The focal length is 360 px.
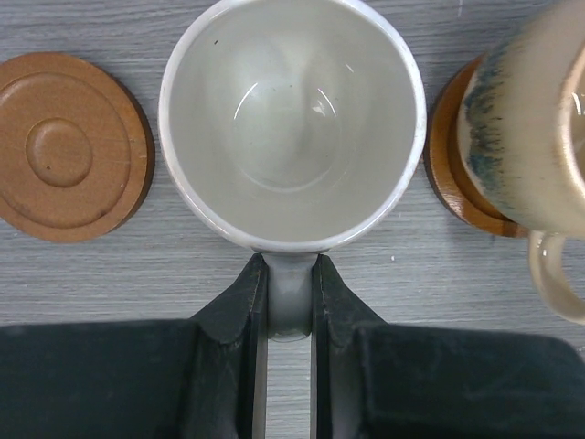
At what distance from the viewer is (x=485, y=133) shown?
0.14 meters

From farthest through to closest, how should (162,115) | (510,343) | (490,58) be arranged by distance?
1. (490,58)
2. (162,115)
3. (510,343)

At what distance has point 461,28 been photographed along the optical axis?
19.8 centimetres

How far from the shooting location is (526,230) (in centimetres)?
20.6

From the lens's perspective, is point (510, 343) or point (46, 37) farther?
point (46, 37)

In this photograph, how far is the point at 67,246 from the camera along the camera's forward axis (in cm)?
22.8

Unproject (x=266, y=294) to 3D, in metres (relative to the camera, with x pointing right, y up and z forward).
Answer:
(-0.008, -0.022, 0.108)

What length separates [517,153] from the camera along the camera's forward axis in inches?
5.10

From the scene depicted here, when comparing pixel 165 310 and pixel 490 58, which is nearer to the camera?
pixel 490 58

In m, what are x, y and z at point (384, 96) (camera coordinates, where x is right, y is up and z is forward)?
(0.031, 0.042, 0.120)

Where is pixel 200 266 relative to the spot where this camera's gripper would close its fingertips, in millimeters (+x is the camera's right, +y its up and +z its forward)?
(-56, -12, 78)

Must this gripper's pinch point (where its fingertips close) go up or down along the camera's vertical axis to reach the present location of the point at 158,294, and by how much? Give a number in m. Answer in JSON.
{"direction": "down", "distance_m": 0.030}

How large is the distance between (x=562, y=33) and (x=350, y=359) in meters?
0.14

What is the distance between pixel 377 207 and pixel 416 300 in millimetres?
141

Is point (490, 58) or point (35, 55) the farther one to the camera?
point (35, 55)

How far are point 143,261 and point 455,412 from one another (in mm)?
226

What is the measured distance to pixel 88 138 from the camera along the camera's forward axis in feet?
0.68

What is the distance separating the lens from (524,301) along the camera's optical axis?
0.738 feet

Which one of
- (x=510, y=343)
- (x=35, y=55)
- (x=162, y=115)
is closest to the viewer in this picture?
(x=510, y=343)

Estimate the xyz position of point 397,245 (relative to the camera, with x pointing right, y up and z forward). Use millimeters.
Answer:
(65, -15, 221)

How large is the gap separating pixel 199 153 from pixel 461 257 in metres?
0.18

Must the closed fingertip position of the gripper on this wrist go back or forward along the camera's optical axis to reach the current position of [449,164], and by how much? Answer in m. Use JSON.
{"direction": "forward", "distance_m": 0.051}

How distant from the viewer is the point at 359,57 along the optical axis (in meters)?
0.12

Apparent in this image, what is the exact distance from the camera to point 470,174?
0.17m

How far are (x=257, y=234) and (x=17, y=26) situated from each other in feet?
0.69

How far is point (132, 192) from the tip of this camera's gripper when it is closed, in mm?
115

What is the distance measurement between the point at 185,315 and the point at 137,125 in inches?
4.76
